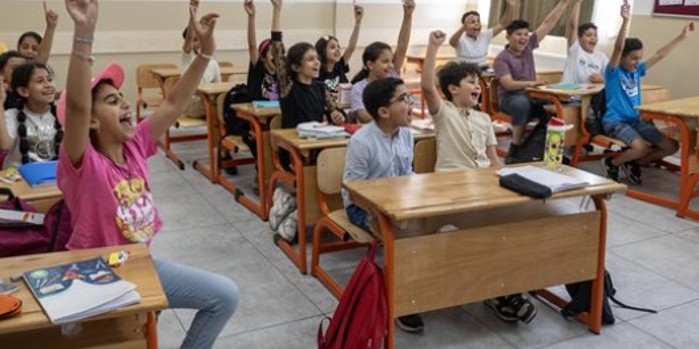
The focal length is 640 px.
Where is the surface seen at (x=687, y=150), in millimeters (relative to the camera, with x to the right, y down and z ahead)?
(2119, -151, 4087)

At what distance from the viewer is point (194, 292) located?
191cm

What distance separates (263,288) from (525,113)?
2819mm

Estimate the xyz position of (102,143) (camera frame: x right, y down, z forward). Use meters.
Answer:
(-0.68, -0.09, 1.77)

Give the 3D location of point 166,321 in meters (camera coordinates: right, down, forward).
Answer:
(-0.74, 0.60, 2.60)

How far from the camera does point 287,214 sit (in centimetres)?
338

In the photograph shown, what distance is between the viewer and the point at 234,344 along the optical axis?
8.11 feet

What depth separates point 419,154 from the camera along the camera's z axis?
3.18 metres

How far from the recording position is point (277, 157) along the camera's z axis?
3.57 metres

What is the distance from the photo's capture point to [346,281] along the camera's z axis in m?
3.05

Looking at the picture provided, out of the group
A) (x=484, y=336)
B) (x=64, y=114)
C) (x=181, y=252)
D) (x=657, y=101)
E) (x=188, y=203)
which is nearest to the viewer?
(x=64, y=114)

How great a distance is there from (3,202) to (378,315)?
1307 mm

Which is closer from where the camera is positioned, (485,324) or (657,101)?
(485,324)

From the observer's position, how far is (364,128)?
9.15 ft

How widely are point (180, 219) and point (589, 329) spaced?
2.31m

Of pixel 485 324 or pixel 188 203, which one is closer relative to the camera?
pixel 485 324

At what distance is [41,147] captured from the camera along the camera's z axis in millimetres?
2817

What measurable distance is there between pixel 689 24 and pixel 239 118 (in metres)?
3.22

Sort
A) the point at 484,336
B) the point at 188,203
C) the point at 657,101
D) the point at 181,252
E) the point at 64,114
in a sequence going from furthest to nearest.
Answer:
the point at 657,101
the point at 188,203
the point at 181,252
the point at 484,336
the point at 64,114

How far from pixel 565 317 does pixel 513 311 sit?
246 mm

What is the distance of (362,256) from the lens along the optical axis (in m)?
3.33

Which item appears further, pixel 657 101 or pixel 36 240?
pixel 657 101

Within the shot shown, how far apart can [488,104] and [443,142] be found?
8.42 feet
